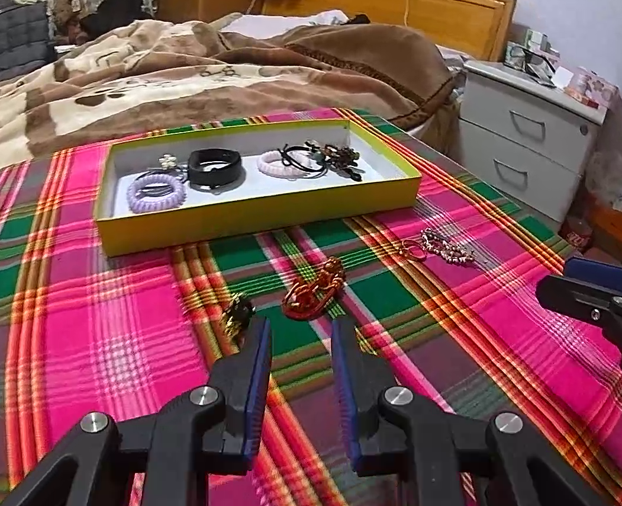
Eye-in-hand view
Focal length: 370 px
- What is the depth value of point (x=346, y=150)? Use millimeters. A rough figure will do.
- 363 mm
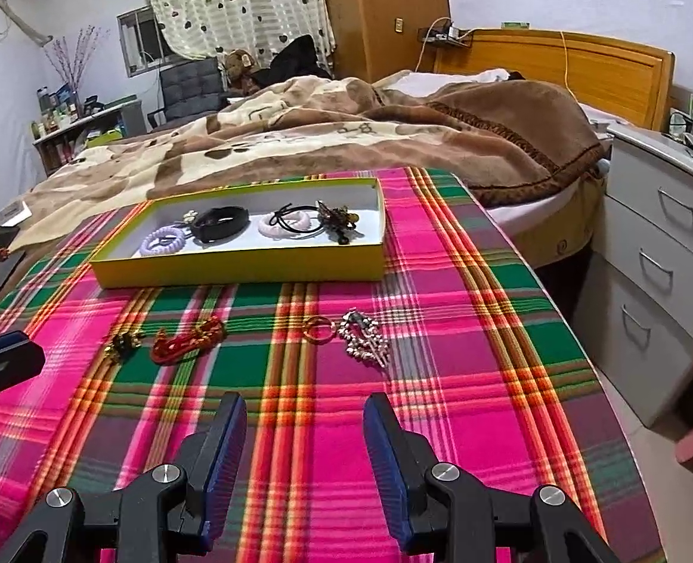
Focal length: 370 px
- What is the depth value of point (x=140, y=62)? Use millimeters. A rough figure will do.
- 2096 mm
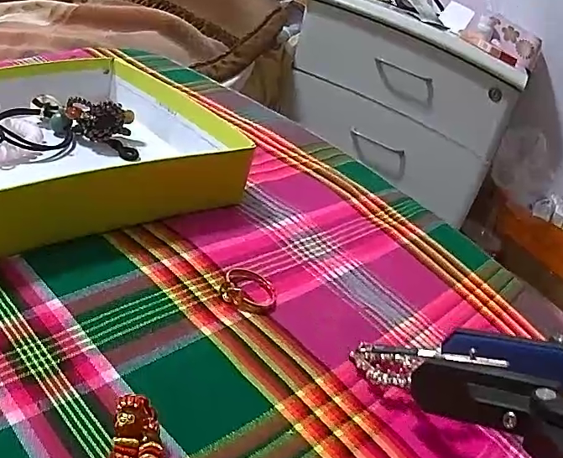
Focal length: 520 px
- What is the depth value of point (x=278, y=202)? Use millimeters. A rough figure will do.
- 282 mm
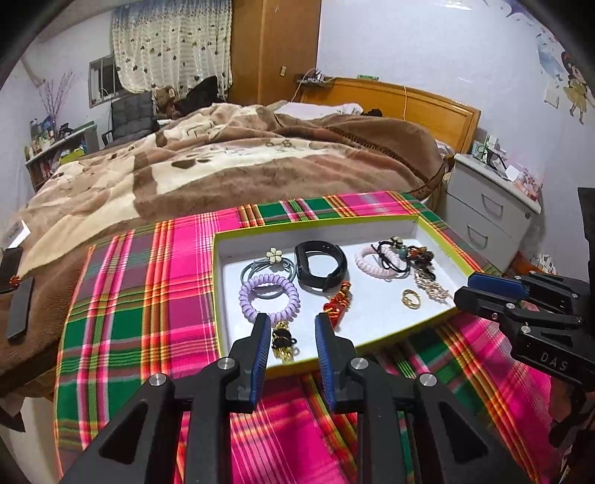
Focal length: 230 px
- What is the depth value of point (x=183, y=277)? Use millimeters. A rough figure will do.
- 225 mm
